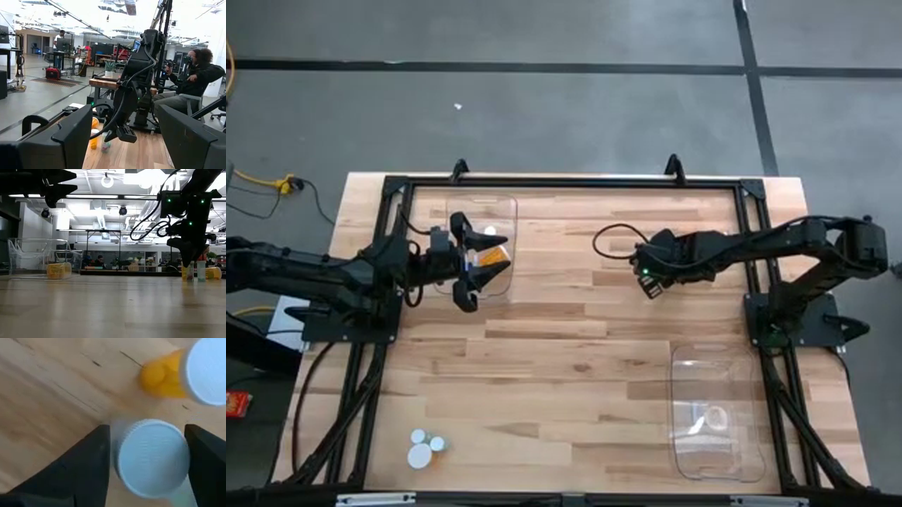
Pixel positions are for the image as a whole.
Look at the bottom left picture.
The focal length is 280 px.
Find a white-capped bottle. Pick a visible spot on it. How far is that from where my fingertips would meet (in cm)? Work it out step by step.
Where the fingertips would meet: pixel (152, 434), depth ≈ 10.9 cm
White-capped bottle: pixel (151, 457), depth ≈ 9.2 cm
Forward = object depth - fingertip depth = 9.2 - 10.9 = -1.7 cm
Right of the fingertips ≈ -0.2 cm
Down from the fingertips ≈ 0.5 cm
Total distance = √(forward² + right² + down²) = √((-1.7)² + (-0.2)² + 0.5²) = 1.8 cm
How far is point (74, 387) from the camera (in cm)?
14.7
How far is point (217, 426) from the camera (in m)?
0.167
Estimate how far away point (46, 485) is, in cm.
6.1
